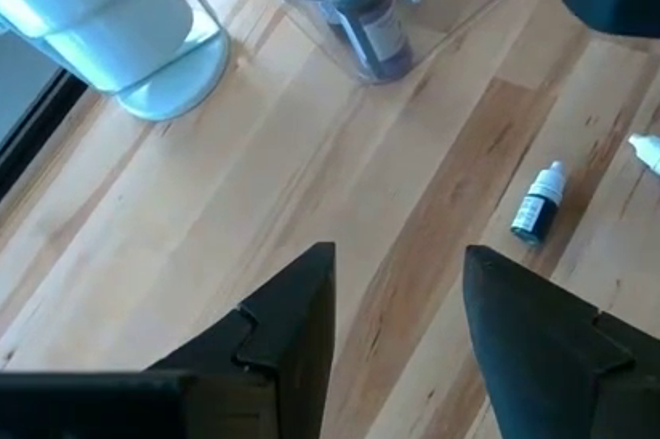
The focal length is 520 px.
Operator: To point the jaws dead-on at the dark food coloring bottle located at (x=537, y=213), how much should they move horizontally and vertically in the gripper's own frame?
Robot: right: 8.5cm, down: 5.8cm
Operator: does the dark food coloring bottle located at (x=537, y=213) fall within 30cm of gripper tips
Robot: yes
